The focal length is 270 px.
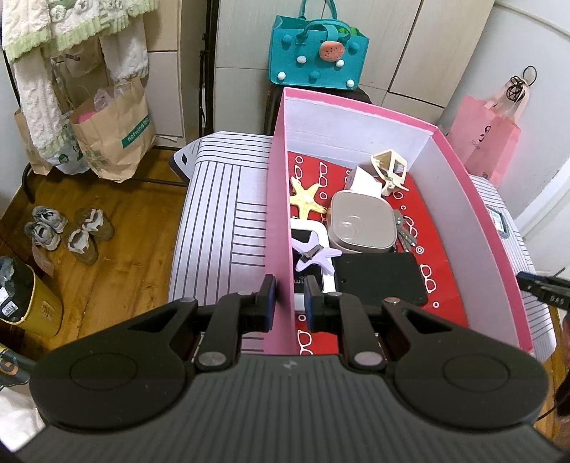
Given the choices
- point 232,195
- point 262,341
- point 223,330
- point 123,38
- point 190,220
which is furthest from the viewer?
point 123,38

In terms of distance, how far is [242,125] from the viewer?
3.636 feet

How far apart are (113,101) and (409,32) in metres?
1.143

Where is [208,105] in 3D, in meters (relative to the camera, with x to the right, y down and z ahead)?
(-0.337, -0.488, 1.023)

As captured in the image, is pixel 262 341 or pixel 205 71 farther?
pixel 205 71

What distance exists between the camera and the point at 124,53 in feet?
2.402

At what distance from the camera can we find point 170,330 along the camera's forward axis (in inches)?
2.68

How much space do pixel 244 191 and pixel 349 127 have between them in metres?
0.149

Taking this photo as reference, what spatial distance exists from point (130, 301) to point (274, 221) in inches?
34.65

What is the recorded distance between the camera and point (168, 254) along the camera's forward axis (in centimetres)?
95.5

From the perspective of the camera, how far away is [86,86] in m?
0.815

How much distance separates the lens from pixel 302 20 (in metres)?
0.700

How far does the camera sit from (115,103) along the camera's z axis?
2.405 feet

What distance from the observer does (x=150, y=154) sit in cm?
124.3

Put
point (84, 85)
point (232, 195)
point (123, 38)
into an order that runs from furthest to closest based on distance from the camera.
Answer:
point (84, 85), point (123, 38), point (232, 195)

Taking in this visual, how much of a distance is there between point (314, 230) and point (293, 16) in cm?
85.5

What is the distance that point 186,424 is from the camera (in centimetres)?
3.6

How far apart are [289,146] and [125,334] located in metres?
0.298

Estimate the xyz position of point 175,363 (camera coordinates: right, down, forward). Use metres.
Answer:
(-0.027, 0.035, 0.053)

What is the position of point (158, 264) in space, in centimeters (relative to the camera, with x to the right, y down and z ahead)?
(-49.5, 16.9, 92.3)

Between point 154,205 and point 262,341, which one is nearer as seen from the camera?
point 262,341

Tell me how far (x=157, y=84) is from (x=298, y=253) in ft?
3.757

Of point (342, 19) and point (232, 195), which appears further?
point (342, 19)
